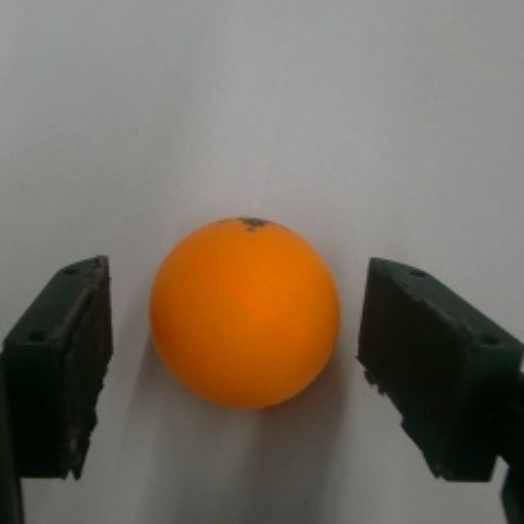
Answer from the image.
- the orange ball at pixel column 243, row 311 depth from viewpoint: 9.1 cm
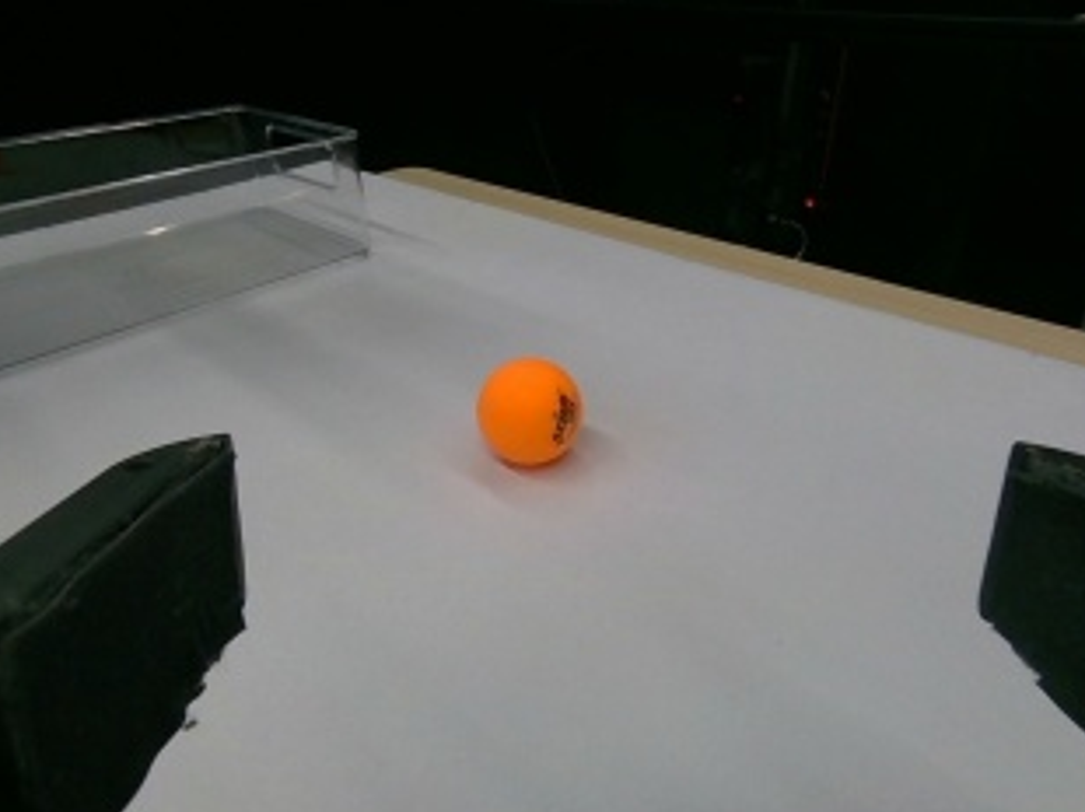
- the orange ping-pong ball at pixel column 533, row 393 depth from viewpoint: 27.3 cm
